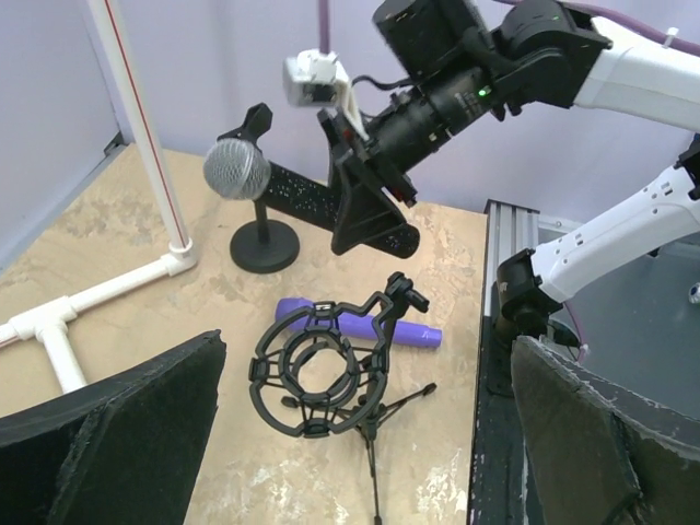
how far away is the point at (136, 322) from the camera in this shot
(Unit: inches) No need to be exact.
27 inches
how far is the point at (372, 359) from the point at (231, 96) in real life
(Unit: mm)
690 millimeters
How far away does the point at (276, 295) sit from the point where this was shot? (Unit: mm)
720 millimeters
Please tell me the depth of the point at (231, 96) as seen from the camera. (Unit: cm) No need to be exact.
87 centimeters
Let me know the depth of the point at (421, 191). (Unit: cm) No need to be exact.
90 centimeters
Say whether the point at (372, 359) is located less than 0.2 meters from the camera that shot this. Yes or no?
no
